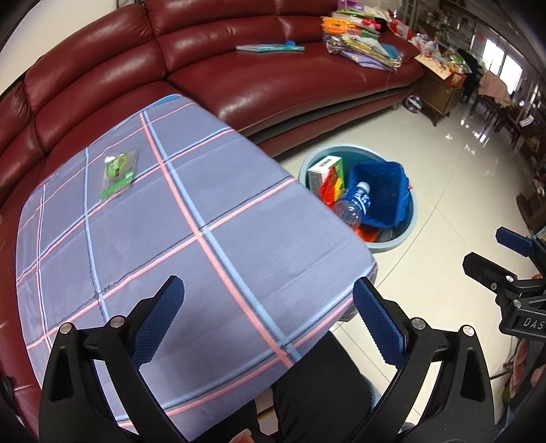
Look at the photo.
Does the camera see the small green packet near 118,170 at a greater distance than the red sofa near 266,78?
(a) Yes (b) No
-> b
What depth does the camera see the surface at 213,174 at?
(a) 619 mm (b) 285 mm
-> b
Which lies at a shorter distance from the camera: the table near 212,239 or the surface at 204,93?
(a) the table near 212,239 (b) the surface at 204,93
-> a
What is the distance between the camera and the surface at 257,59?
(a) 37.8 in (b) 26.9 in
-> b
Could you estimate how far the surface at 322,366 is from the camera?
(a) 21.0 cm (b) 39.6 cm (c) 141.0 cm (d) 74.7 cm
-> a
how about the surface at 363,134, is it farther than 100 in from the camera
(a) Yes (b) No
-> b
